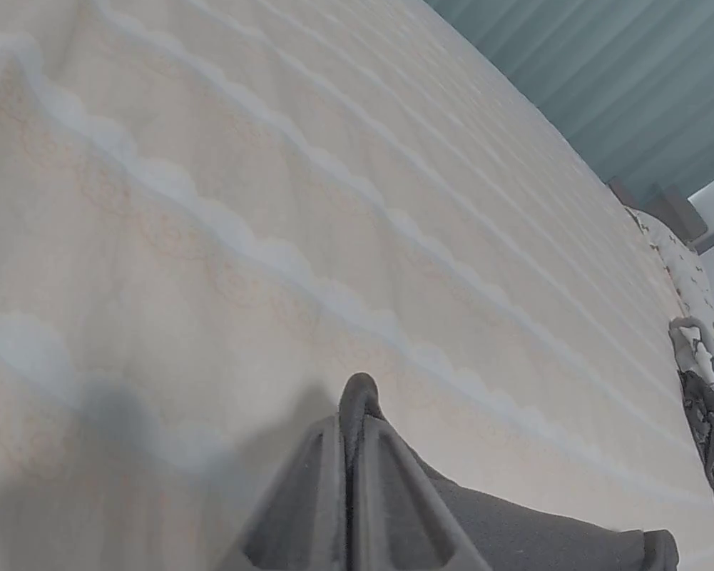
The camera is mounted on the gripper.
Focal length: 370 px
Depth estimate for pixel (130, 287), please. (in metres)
Maybe 0.103 metres.
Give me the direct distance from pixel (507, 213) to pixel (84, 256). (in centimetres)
About 33.1 centimetres apart.
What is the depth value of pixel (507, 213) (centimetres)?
The depth is 33.2 centimetres.
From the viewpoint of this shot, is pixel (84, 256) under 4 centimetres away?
no
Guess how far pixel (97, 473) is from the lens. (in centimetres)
That's 7.7 centimetres.
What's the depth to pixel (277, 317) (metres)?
Estimated at 0.133 metres.
